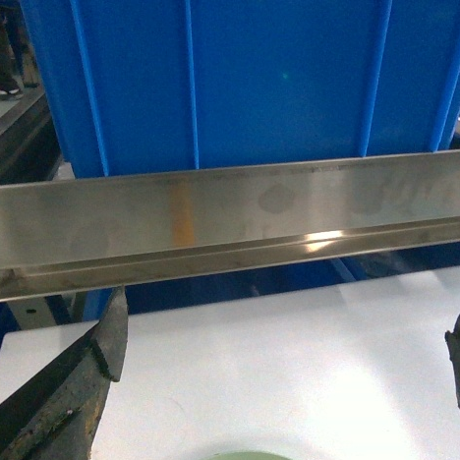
> Would moving the gripper 9.9 centimetres in its pointing direction leave it still before the blue bin at [160, 86]? Return JSON.
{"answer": true}
> The gripper should point straight at the blue bin at [160, 86]. How far must it move in each in-plane direction? Report lengths in centimetres. No need to be exact. Return JSON. Positive means right and up.
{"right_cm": -7, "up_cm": 3}
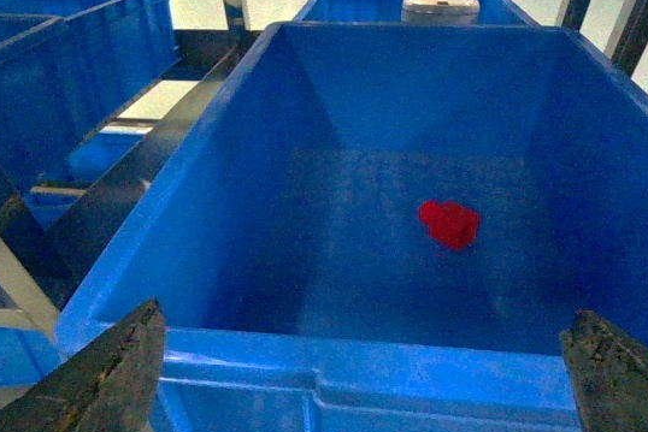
> Would moving the gripper 40 centimetres in its pointing direction leave it still before the red one-stud block? Return JSON.
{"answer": false}
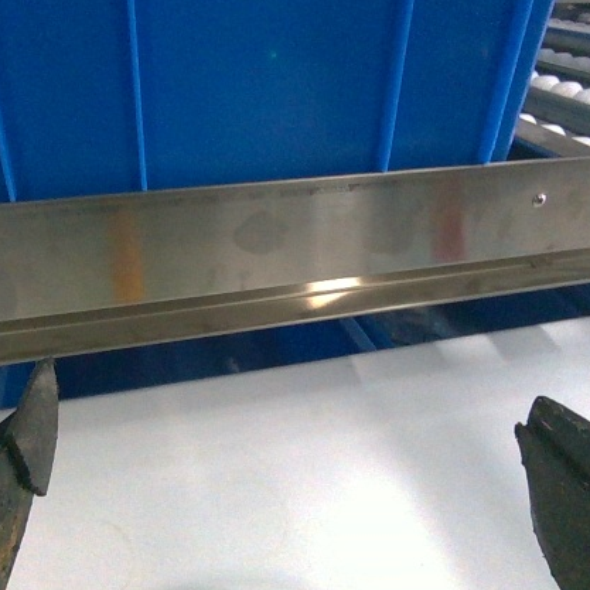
> Would moving the gripper 9 centimetres in its pointing direction leave it still before the blue bin at [109, 70]? Return JSON.
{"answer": true}
